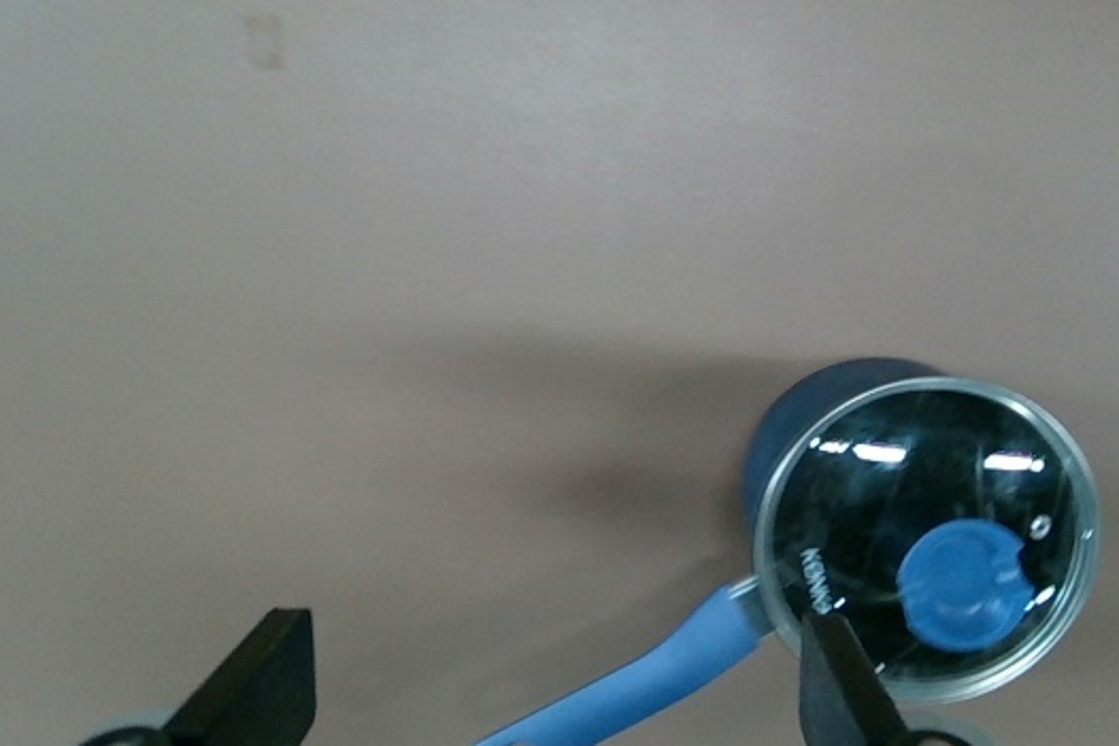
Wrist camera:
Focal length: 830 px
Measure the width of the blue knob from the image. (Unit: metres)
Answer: 0.055
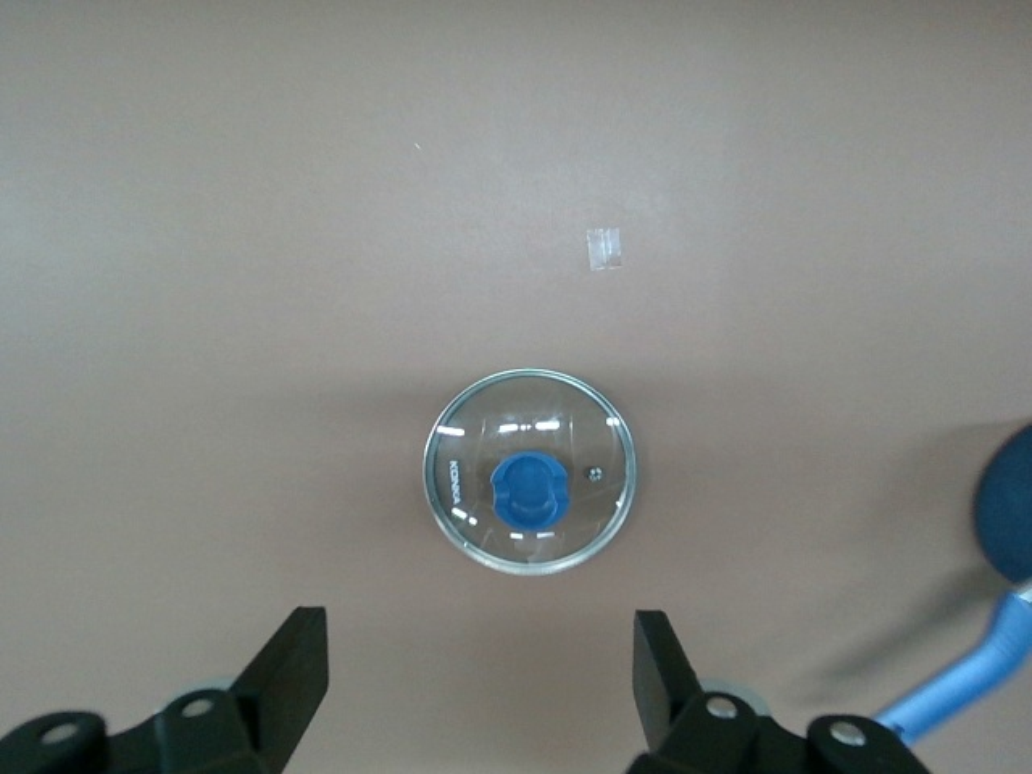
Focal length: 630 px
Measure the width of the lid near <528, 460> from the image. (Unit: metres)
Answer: 0.170
